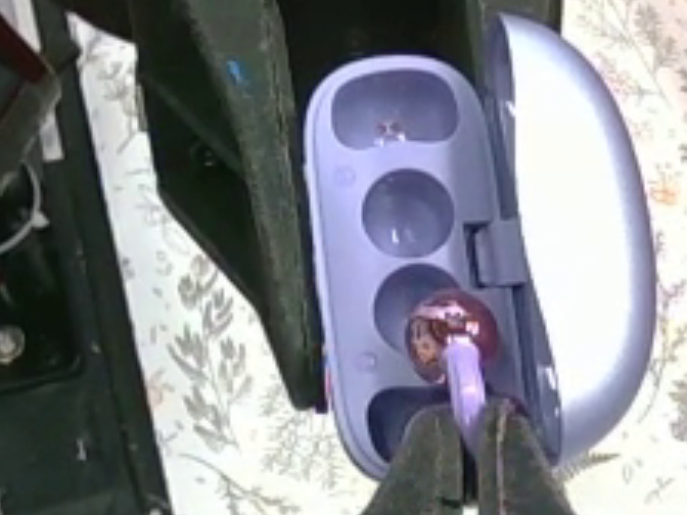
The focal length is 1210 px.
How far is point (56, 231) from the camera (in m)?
0.628
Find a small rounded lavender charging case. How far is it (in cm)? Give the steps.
Pixel: (473, 225)
Endpoints: (318, 261), (647, 229)
Size in the image = √((647 − 318)² + (261 − 229)²) = 331 px
Actual size ≈ 4.7 cm
Depth = focal length × actual size / size in the image = 1210 × 4.7 / 331 = 17.2 cm
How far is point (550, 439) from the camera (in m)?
0.155
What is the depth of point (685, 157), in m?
0.699
